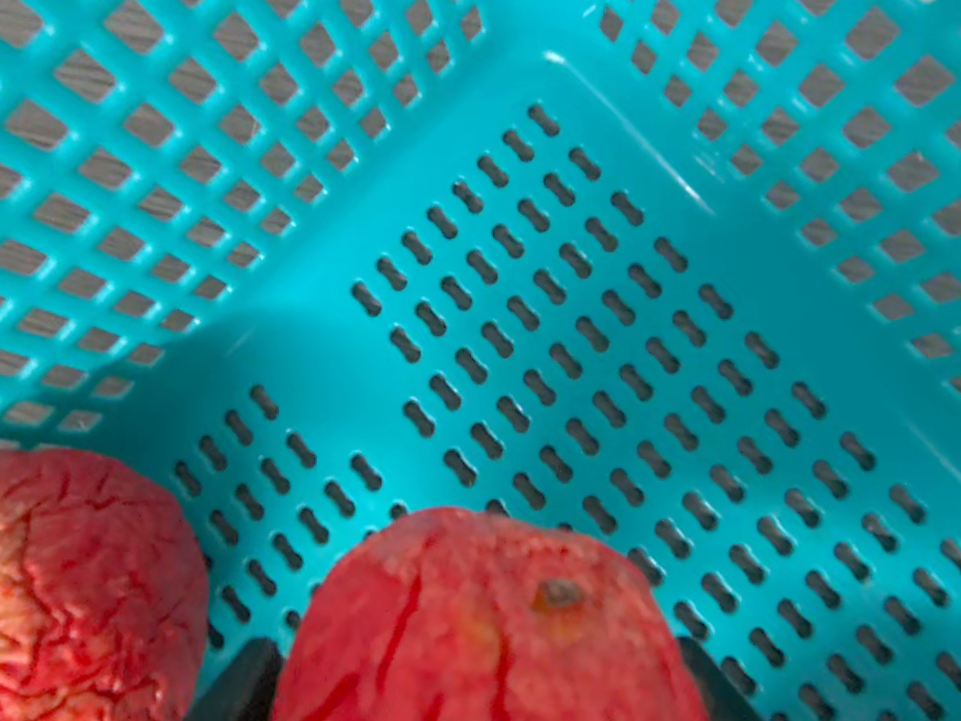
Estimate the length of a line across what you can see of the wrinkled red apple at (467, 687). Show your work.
Actual size: about 4.9 cm
Opposite edges: (278, 687), (697, 687)
Size in pixels = 697 - 278 = 419 px
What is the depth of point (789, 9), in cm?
11.0
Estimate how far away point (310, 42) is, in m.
0.140
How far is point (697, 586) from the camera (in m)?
0.149
